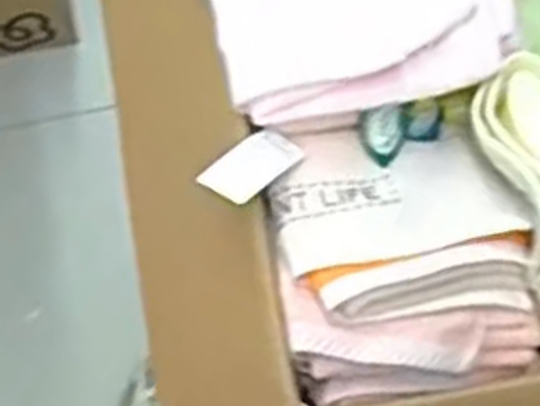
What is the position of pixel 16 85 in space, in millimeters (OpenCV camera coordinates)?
(-373, -173, 1651)

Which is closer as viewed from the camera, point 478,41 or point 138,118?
point 478,41

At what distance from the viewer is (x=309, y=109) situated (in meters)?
0.735

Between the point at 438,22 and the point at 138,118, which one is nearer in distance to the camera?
the point at 438,22

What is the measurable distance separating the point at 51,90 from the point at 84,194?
210 millimetres

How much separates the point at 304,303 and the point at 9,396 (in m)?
0.873

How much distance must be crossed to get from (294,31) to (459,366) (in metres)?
0.247

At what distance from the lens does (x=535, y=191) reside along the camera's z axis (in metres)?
0.687

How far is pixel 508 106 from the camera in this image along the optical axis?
743mm

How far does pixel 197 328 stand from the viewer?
2.580 feet

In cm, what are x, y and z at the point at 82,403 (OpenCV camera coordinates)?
(-23.9, 25.6, 143.6)

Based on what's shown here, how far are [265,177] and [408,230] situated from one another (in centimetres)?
9.9

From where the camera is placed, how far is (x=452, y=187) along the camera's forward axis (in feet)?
2.445

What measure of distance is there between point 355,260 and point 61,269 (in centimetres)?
87.9

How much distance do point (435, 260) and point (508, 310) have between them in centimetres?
6.8

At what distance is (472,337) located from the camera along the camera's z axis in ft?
2.378

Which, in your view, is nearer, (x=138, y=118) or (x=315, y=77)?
(x=315, y=77)

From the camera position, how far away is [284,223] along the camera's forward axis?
2.390ft

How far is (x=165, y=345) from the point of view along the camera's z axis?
805 millimetres

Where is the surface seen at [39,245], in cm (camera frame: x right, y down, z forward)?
(-31.2, 5.7, 152.8)

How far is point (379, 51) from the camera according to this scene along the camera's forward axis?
2.381ft
